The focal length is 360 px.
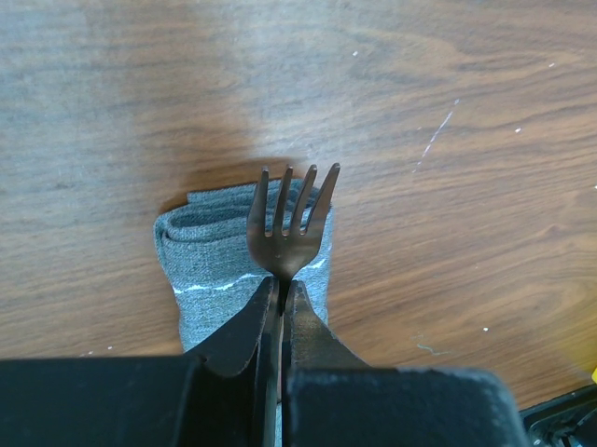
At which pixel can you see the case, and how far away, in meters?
[211,251], 0.169 meters

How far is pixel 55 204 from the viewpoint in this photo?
15.8cm

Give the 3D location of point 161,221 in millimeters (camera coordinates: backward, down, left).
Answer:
(-170, -3, 67)

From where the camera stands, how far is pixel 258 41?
0.152 m

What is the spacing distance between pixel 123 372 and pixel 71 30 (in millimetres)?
148

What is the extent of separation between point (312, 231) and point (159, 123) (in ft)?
0.269

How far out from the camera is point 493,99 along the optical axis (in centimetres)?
20.2

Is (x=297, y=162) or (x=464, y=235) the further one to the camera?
(x=464, y=235)

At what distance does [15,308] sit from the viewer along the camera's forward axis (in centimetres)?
17.4

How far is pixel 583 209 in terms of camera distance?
0.898ft

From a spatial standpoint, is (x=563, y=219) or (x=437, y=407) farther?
(x=563, y=219)

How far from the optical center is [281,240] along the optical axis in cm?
13.9

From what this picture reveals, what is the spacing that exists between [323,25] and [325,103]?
0.033m

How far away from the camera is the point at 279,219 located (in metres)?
0.142

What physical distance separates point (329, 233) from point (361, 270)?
54 mm

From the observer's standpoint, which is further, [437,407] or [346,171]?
[346,171]

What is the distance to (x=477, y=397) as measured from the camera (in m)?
0.032

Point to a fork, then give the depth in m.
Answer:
(285,250), 0.138 m

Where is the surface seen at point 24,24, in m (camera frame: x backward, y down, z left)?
(-0.127, -0.071, 0.099)
